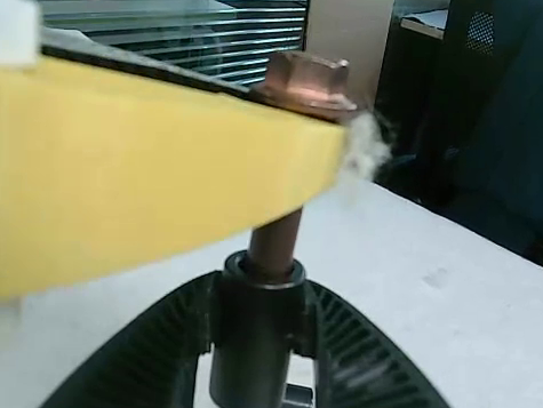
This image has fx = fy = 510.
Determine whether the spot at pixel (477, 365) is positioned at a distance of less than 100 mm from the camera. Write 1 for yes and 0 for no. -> 0
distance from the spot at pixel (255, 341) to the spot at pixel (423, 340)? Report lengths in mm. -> Approximately 239 mm
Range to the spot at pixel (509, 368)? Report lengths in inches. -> Approximately 13 in
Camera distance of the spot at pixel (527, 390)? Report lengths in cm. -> Approximately 31 cm
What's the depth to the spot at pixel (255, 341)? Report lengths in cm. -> Approximately 12 cm
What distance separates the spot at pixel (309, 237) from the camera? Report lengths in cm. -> Approximately 41 cm
